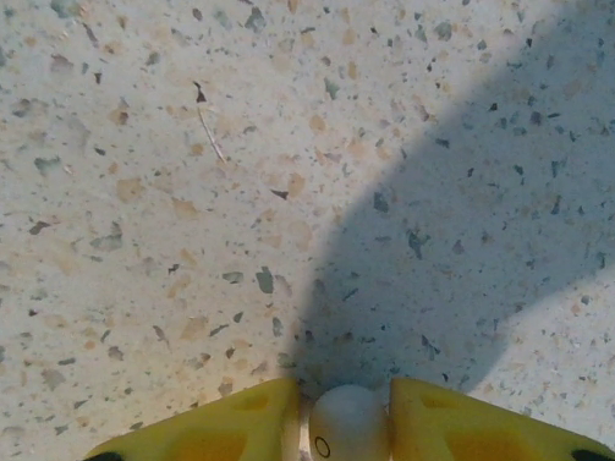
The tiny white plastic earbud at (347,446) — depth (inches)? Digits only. 3.4
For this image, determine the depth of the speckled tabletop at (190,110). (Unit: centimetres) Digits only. 7.9
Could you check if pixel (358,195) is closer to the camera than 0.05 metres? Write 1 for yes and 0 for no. 0
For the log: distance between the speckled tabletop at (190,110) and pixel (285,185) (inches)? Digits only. 0.8
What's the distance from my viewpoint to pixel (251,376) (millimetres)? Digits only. 91
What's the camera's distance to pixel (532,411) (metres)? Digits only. 0.117
